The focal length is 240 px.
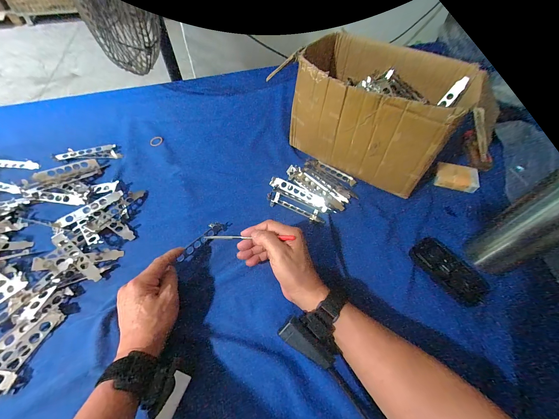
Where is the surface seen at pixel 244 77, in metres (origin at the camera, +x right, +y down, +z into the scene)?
(-0.113, -0.427, 0.781)

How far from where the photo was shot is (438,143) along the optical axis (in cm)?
37.8

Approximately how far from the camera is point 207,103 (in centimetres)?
69.8

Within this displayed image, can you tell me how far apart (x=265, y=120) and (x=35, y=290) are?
0.564 meters

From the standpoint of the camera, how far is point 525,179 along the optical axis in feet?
1.430

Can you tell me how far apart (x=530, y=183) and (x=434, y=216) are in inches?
5.85

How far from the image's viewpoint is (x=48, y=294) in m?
0.359

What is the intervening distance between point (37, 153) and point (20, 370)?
1.602 feet

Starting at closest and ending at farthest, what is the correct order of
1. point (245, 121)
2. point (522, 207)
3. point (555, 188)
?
point (555, 188), point (522, 207), point (245, 121)

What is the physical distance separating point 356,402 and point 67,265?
46.1cm

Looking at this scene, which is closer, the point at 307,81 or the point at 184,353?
the point at 184,353

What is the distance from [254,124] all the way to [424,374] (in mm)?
597

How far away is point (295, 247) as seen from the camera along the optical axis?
0.323 metres

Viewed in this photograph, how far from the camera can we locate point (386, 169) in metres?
0.463

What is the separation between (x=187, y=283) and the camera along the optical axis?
375 millimetres

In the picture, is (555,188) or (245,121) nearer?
(555,188)

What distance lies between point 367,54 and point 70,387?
2.446 ft

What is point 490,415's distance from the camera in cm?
22.4

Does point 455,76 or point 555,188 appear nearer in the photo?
point 555,188

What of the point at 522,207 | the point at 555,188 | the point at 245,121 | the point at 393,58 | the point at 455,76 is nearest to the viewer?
the point at 555,188

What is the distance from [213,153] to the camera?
1.872 ft

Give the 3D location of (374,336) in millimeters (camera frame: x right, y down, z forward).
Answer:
(113, 150, 287)

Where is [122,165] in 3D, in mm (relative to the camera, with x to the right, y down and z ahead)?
(-355, -99, 545)
